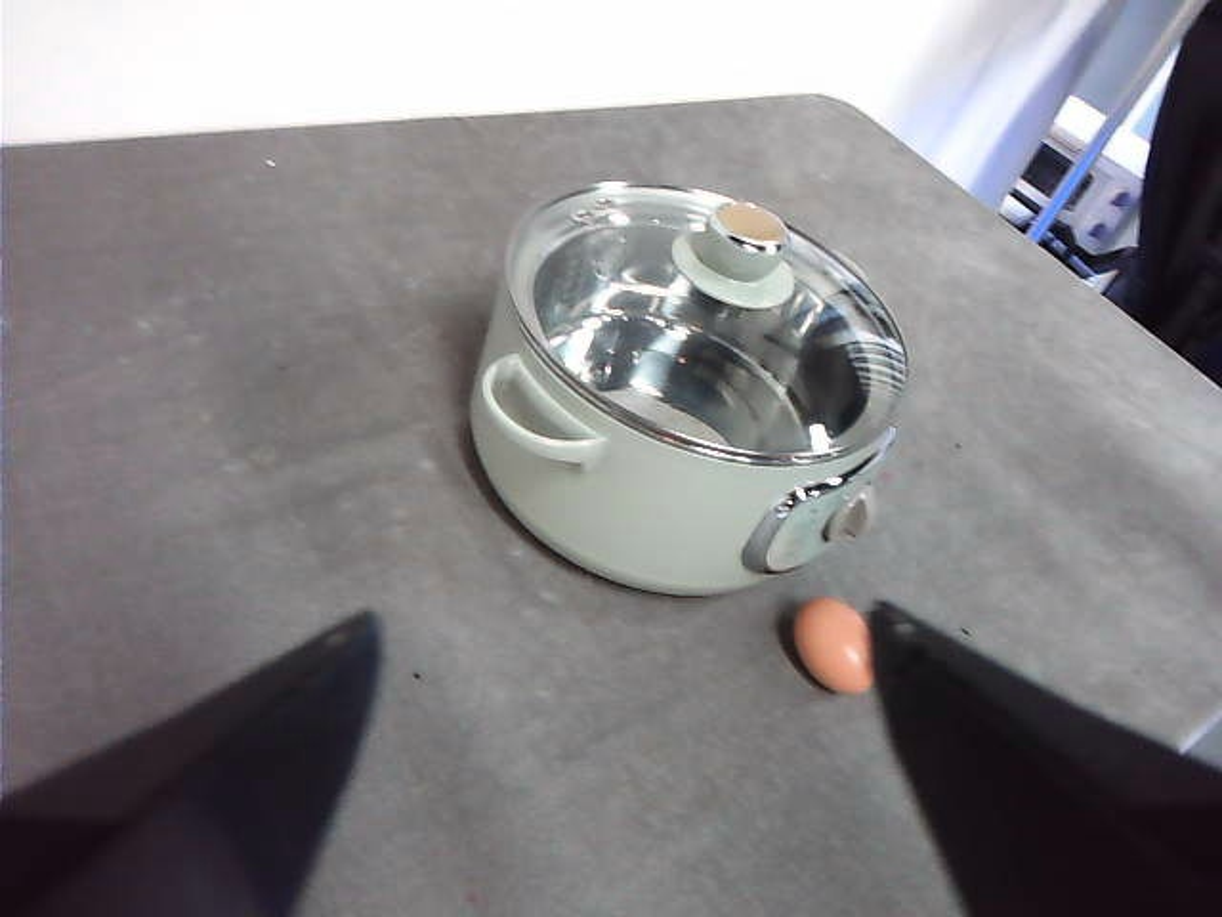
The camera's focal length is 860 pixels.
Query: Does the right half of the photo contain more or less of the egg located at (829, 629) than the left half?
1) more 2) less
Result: 1)
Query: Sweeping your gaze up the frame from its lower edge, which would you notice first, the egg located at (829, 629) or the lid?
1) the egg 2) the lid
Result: 1)
